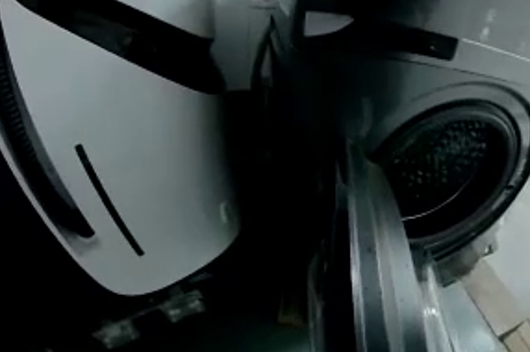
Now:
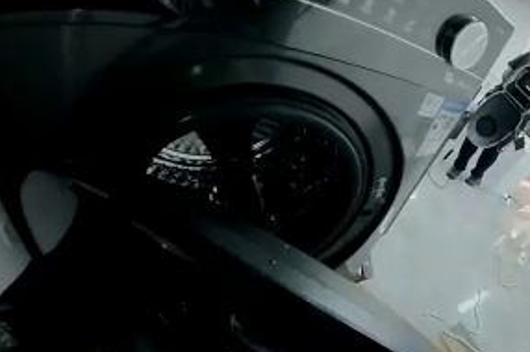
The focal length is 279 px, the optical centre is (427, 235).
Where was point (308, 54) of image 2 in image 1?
[502, 80]
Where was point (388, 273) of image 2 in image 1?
[496, 258]
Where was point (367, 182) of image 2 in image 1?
[515, 162]
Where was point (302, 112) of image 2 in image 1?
[491, 114]
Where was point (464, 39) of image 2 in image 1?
out of view
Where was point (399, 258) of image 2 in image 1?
[504, 245]
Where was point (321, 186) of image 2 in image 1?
[477, 169]
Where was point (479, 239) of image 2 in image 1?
out of view
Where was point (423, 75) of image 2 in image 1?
out of view
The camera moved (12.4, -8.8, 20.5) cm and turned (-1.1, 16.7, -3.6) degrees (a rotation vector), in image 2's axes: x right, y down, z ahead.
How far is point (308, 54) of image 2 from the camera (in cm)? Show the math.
Same point in image 1: (502, 80)
Lens distortion: too large to triangulate
Depth by eye ≈ 21.9 cm
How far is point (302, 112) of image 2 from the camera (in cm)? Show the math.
Same point in image 1: (491, 114)
Lens distortion: too large to triangulate
Depth by eye ≈ 27.6 cm
